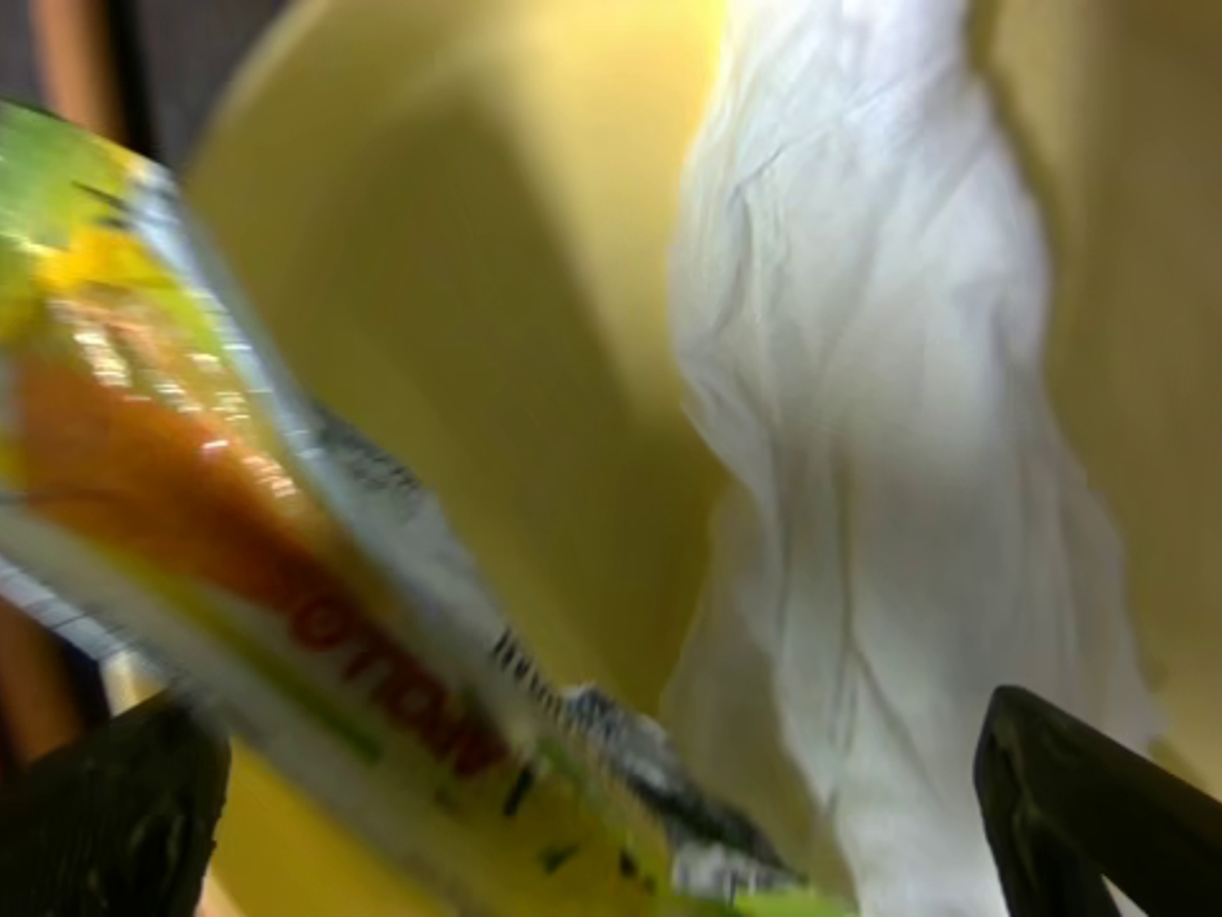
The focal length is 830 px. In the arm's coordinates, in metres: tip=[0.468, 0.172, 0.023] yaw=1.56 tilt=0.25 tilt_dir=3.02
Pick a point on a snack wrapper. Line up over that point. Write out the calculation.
Snack wrapper: at (42, 393)
Where the gripper would land: (589, 758)
Error right in the image ≈ -0.050 m
Error up in the image ≈ 0.043 m
Image right, in the arm's axes = (cos(yaw), sin(yaw)) = (cos(1.56), sin(1.56)) = (0.011, 1.000)
Image up, in the arm's axes = (-sin(yaw), cos(yaw)) = (-1.000, 0.011)
Move = error right × image right + error up × image up = -0.050 × (0.011, 1.000) + 0.043 × (-1.000, 0.011) = (-0.044, -0.050) m
Target = tip + move = (0.468, 0.172) + (-0.044, -0.050) = (0.424, 0.122) m
Length of the move = √((-0.044)² + (-0.050)²) = 0.067 m
Lined up to begin with (within 0.02 m)? 0.067 ≥ 0.02, so no
